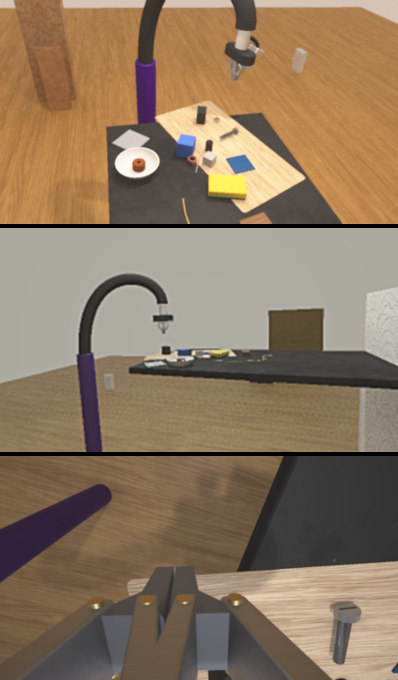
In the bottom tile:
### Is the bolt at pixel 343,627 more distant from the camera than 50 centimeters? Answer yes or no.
No.

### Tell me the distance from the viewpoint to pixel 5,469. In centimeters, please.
Approx. 101.7 centimeters.

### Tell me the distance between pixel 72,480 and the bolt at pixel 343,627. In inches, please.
Approx. 45.1 inches.

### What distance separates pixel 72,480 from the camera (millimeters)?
Approx. 1040 millimeters.

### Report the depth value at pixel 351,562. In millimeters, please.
Approx. 218 millimeters.

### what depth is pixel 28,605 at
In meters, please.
Approx. 1.357 meters.

